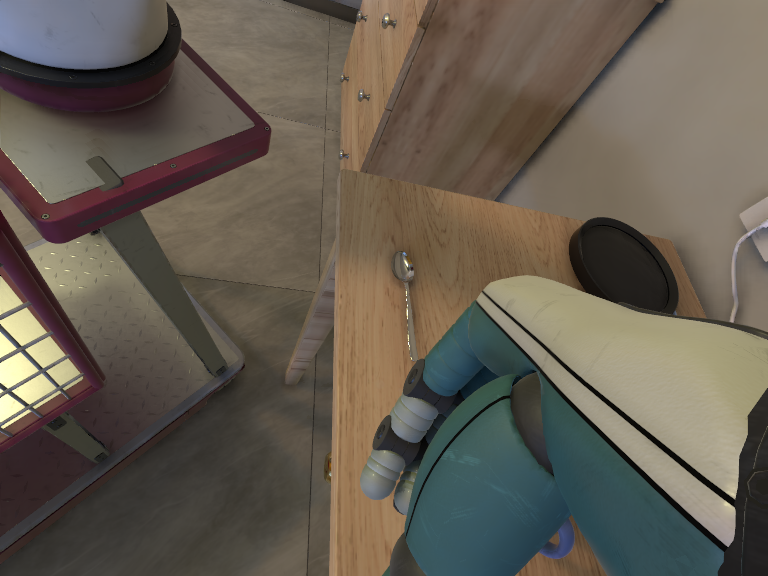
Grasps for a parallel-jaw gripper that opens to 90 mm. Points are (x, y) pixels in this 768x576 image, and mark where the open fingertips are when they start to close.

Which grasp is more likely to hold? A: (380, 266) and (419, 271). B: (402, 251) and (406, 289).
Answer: A

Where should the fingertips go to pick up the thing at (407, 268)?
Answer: [[381, 266], [418, 271]]

